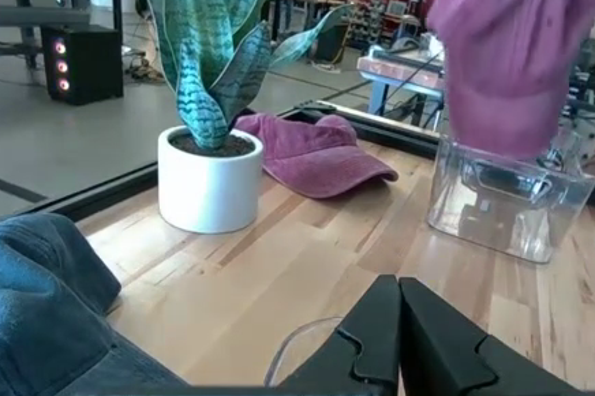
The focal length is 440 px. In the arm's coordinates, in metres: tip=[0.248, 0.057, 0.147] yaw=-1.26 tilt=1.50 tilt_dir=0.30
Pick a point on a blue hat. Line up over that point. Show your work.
Blue hat: pixel (26, 321)
Going straight down, the gripper lands: below the image
Offset right in the image ≈ -0.154 m
Offset up in the image ≈ 0.076 m
Image right, in the arm's axes = (cos(yaw), sin(yaw)) = (cos(-1.26), sin(-1.26)) = (0.306, -0.952)
Image up, in the arm's axes = (-sin(yaw), cos(yaw)) = (0.952, 0.306)
Move = offset right * image right + offset up * image up = -0.154 * (0.306, -0.952) + 0.076 * (0.952, 0.306) = (0.025, 0.170) m
New position = tip + move = (0.248, 0.057) + (0.025, 0.170) = (0.273, 0.227) m
Distance to move = sqrt(0.025^2 + 0.170^2) = 0.172 m
Lined up before moving (within 0.02 m)? 0.172 >= 0.02, so no
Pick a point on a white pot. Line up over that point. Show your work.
White pot: pixel (209, 179)
Going straight down, the gripper lands: below the image
Offset right in the image ≈ -0.135 m
Offset up in the image ≈ 0.283 m
Image right, in the arm's axes = (cos(yaw), sin(yaw)) = (cos(-1.26), sin(-1.26)) = (0.306, -0.952)
Image up, in the arm's axes = (-sin(yaw), cos(yaw)) = (0.952, 0.306)
Move = offset right * image right + offset up * image up = -0.135 * (0.306, -0.952) + 0.283 * (0.952, 0.306) = (0.228, 0.215) m
New position = tip + move = (0.248, 0.057) + (0.228, 0.215) = (0.476, 0.272) m
Distance to move = sqrt(0.228^2 + 0.215^2) = 0.313 m
Lined up before moving (within 0.02 m)? 0.313 >= 0.02, so no
